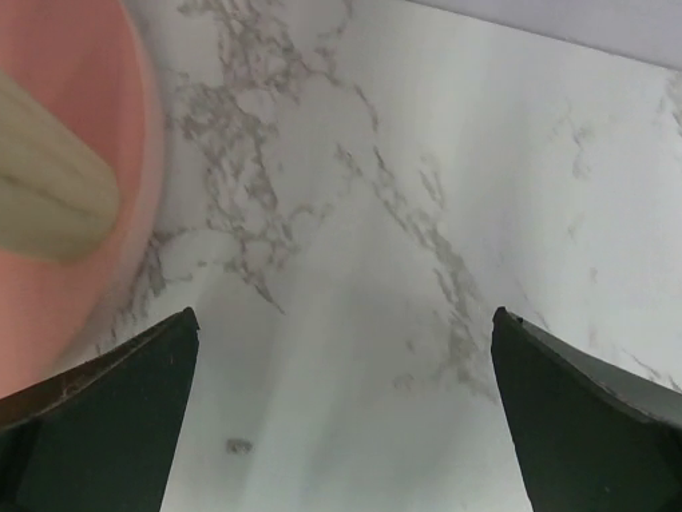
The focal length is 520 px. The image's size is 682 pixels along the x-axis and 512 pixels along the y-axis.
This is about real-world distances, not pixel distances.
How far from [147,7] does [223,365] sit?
117 mm

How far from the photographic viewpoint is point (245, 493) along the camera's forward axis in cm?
15.2

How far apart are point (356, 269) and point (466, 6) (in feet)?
0.324

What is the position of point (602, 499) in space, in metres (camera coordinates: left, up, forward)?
(-0.043, -0.040, 0.084)

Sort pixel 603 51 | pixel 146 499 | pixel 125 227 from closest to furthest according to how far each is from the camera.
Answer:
pixel 146 499, pixel 125 227, pixel 603 51

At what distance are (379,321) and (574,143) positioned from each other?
90mm

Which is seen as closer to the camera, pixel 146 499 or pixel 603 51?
pixel 146 499

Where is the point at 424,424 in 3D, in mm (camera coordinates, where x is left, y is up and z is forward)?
(-25, -51, 159)

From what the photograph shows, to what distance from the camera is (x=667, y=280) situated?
0.172m

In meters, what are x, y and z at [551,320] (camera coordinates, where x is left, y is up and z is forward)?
(-0.068, -0.021, 0.167)

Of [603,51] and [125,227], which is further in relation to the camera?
[603,51]

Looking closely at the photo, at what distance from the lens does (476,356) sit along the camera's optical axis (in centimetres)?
16.3

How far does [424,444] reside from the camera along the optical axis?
158 millimetres

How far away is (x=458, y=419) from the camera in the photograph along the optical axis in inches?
6.30

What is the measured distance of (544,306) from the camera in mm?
167

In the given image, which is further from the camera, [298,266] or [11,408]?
[298,266]

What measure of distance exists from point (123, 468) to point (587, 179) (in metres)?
0.159

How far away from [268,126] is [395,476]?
0.115 metres

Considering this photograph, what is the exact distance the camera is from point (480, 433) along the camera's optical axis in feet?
0.525

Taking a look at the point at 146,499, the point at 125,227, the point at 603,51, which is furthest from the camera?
the point at 603,51

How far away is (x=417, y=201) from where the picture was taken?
0.168 meters

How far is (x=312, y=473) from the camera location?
154mm

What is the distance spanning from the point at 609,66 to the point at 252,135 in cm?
12.6
